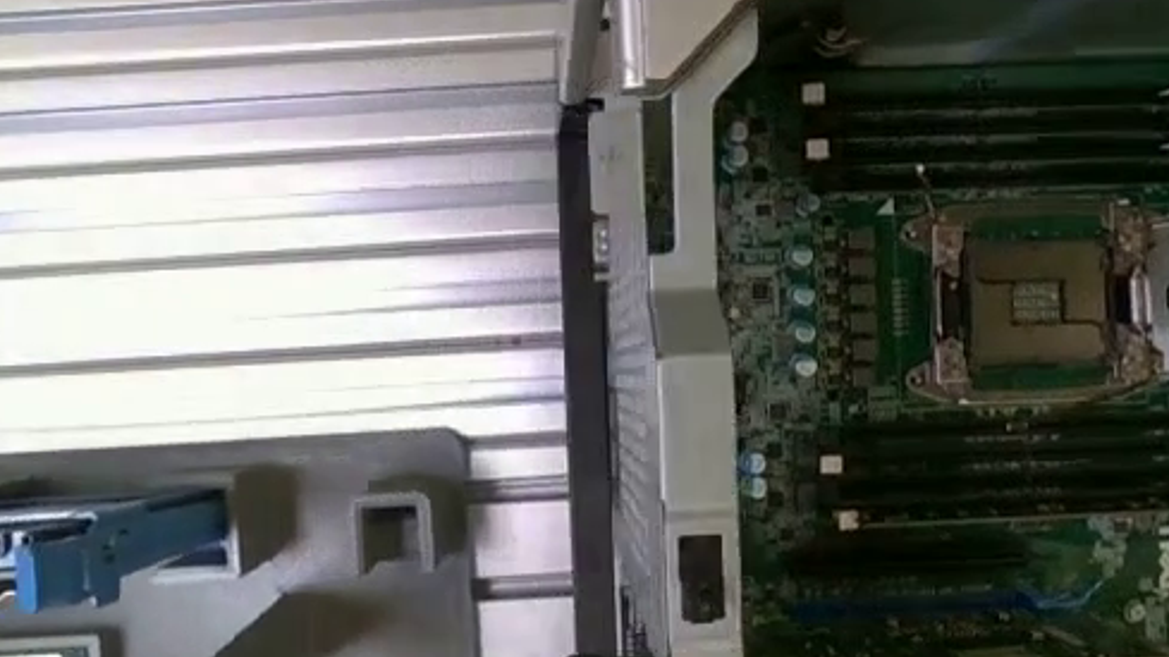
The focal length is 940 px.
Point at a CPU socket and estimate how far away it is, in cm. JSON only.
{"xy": [1053, 314], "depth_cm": 35.8}
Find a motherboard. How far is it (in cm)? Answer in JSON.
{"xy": [1014, 283], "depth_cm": 35.8}
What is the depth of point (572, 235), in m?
0.358
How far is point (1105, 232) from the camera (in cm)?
35.7
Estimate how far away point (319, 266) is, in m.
0.374
